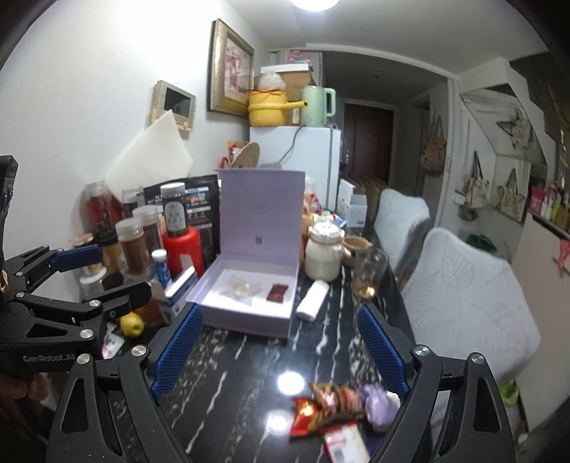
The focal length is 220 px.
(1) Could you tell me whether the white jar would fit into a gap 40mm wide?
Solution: No.
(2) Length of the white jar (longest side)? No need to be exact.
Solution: 152mm.
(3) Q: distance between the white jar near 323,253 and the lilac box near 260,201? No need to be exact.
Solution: 206mm.
